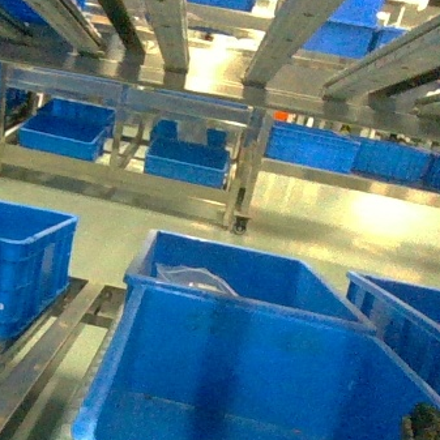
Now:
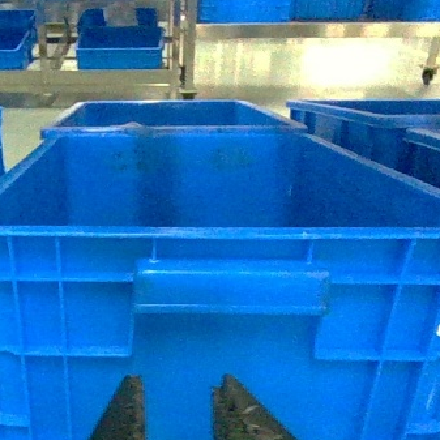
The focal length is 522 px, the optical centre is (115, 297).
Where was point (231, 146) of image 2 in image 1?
[302, 333]
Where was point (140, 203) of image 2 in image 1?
[203, 363]
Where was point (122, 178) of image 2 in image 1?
[192, 336]
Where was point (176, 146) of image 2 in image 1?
[250, 321]
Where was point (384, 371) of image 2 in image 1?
out of view
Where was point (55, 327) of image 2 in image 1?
out of view
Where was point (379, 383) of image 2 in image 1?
out of view
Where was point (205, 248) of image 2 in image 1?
out of view
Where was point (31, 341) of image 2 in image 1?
out of view
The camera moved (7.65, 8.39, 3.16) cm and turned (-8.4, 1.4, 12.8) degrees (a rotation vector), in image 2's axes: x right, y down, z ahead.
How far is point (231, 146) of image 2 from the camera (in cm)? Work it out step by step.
Same point in image 1: (302, 333)
Lens distortion: small
Corrected for the turn = (302, 333) rotated by (8.4, -1.4, -12.8) degrees = (284, 216)
Disparity in y = 216 − 146 = 70 px
Pixels from centre = 216 − 297 = -81 px
Depth = (focal length × move down − pixels from centre × move ahead) ÷ disparity = (522 × 8.39 − (-81) × 3.16) ÷ 70 = (4379.58 − (-255.96)) ÷ 70 = 4635.54 ÷ 70 = 66.2 cm
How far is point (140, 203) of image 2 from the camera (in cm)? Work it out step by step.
Same point in image 1: (203, 363)
Lens distortion: small
Corrected for the turn = (203, 363) rotated by (8.4, -1.4, -12.8) degrees = (193, 267)
Disparity in y = 267 − 203 = 64 px
Pixels from centre = 267 − 297 = -30 px
Depth = (focal length × move down − pixels from centre × move ahead) ÷ disparity = (522 × 8.39 − (-30) × 3.16) ÷ 64 = (4379.58 − (-94.8)) ÷ 64 = 4474.38 ÷ 64 = 69.9 cm
